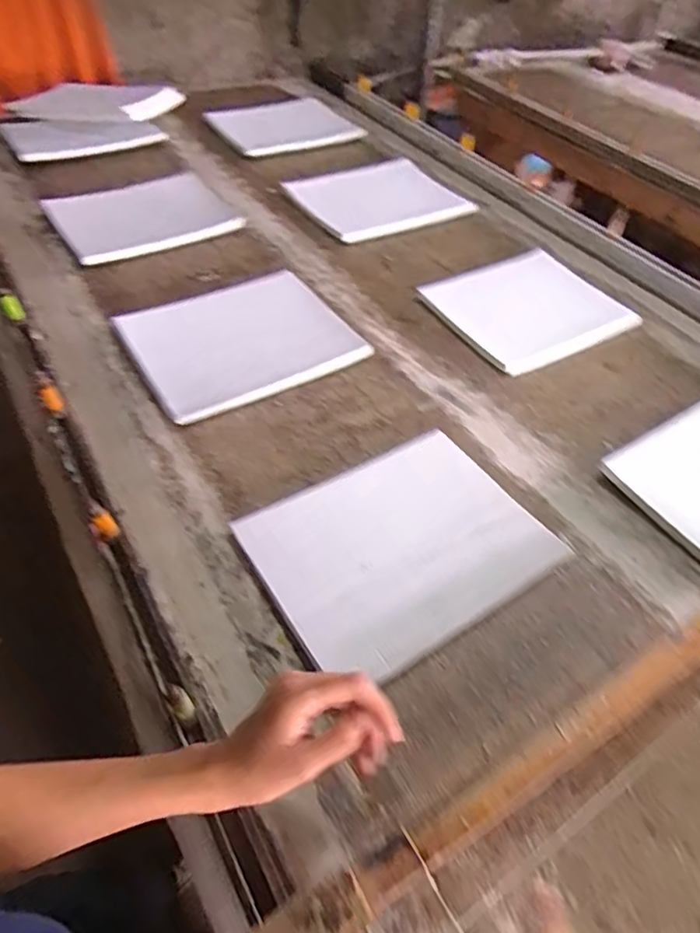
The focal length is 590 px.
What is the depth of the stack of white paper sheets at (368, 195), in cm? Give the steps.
Opposite edges: (282, 184), (477, 209)
True span ≈ 35.9 cm
Apparent span = sqrt((477 - 282)^2 + (209 - 184)^2) = 197 px
Distance from the camera = focal length * true span / apparent span = 590 * 35.9 / 197 = 107.5 cm
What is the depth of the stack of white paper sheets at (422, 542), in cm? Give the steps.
Opposite edges: (284, 620), (500, 486)
True span ≈ 25.2 cm
Apparent span = sqrt((500 - 284)^2 + (620 - 486)^2) = 254 px
Distance from the camera = focal length * true span / apparent span = 590 * 25.2 / 254 = 58.5 cm
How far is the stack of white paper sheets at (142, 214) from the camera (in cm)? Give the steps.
Opposite edges: (59, 235), (225, 202)
True span ≈ 28.2 cm
Apparent span = sqrt((225 - 59)^2 + (235 - 202)^2) = 169 px
Distance from the camera = focal length * true span / apparent span = 590 * 28.2 / 169 = 98.4 cm
